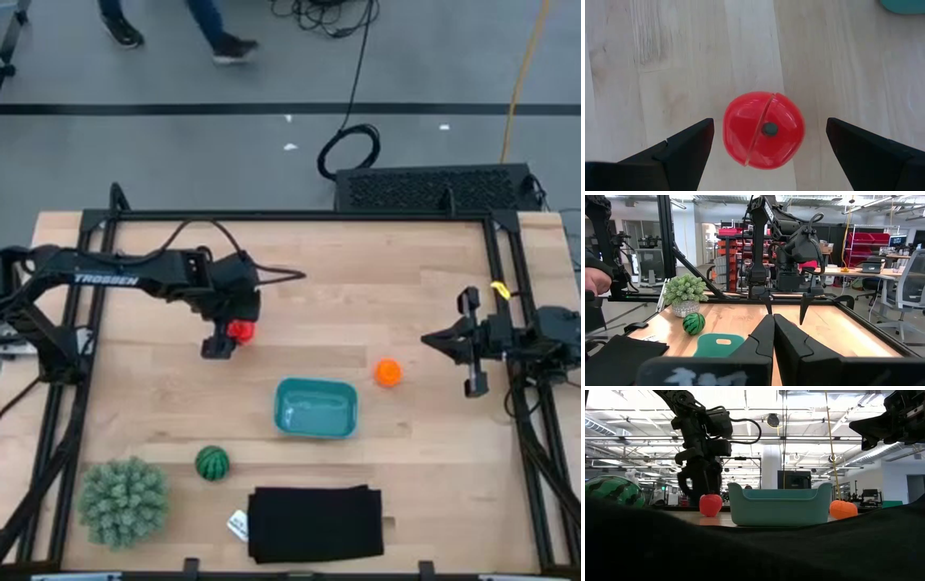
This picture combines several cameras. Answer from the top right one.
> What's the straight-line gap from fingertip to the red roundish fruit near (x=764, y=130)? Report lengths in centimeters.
Around 0.6 centimeters, I'd say.
